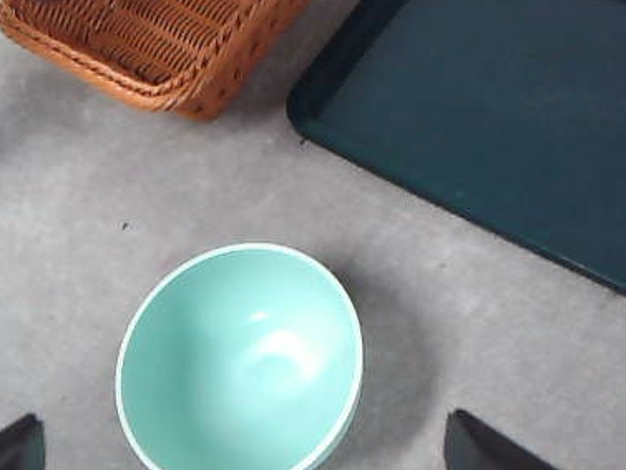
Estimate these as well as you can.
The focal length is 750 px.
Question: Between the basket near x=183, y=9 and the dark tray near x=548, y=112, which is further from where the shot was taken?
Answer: the basket

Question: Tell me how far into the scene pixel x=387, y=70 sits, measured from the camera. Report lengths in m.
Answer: 0.455 metres

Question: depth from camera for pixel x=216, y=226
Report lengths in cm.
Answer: 44.2 centimetres

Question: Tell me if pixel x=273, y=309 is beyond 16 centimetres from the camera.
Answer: yes

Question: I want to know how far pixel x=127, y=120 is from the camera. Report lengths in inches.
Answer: 19.7 inches

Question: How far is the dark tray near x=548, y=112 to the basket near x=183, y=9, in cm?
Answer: 25.5 centimetres

